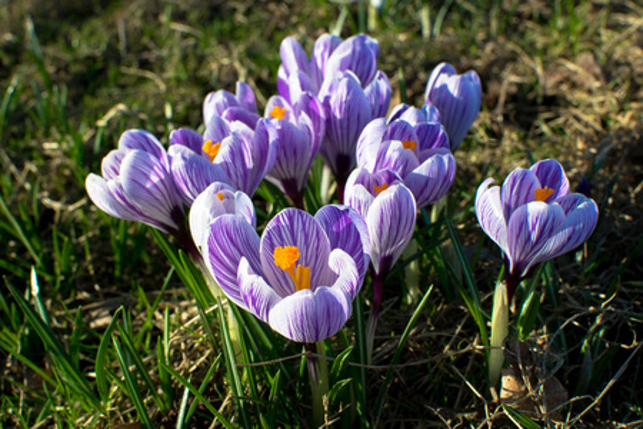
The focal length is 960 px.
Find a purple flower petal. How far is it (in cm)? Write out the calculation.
Location: (230, 252)
Edges: (229, 215), (237, 305)
Apparent size = sqrt((237 - 229)^2 + (305 - 215)^2) = 90 px
Real size ≈ 3.0 cm
Distance from the camera = focal length * real size / apparent size = 960 * 3.0 / 90 = 32.0 cm
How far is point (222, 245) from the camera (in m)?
0.32
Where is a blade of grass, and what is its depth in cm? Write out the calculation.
Location: (472, 289)
Edges: (447, 219), (487, 353)
Apparent size = sqrt((487 - 447)^2 + (353 - 219)^2) = 140 px
Real size ≈ 5.4 cm
Distance from the camera = focal length * real size / apparent size = 960 * 5.4 / 140 = 37.0 cm
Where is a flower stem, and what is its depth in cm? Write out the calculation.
Location: (497, 332)
Edges: (493, 385), (502, 282)
Apparent size = sqrt((502 - 493)^2 + (385 - 282)^2) = 103 px
Real size ≈ 3.9 cm
Distance from the camera = focal length * real size / apparent size = 960 * 3.9 / 103 = 36.3 cm
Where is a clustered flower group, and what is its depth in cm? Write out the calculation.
Location: (360, 168)
Edges: (86, 185), (592, 202)
Apparent size = sqrt((592 - 86)^2 + (202 - 185)^2) = 506 px
Real size ≈ 18.5 cm
Distance from the camera = focal length * real size / apparent size = 960 * 18.5 / 506 = 35.1 cm
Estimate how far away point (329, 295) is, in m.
0.30
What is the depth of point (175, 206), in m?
0.37
